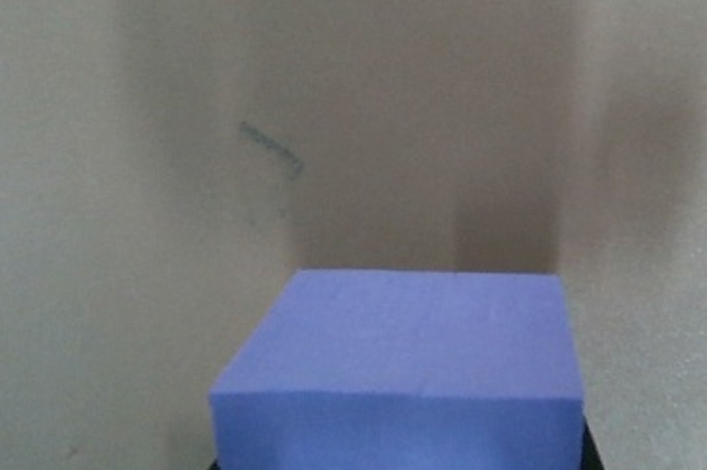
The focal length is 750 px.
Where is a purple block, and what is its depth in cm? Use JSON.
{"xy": [399, 407], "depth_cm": 11.4}
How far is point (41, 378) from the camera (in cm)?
22.3
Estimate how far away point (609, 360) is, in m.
0.193
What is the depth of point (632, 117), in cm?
17.9
